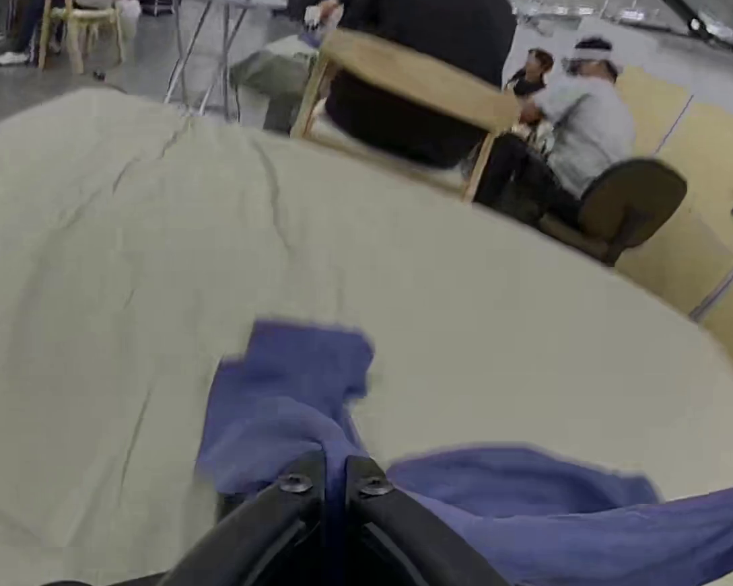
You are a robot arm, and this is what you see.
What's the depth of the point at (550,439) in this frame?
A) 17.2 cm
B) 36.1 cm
B) 36.1 cm
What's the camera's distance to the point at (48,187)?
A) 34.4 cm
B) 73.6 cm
A) 34.4 cm
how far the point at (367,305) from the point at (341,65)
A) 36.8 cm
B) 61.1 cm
B) 61.1 cm
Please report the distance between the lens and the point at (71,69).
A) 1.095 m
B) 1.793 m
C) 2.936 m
B) 1.793 m
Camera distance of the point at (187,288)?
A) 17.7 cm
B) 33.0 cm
B) 33.0 cm
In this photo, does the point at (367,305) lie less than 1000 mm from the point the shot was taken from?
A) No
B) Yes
B) Yes
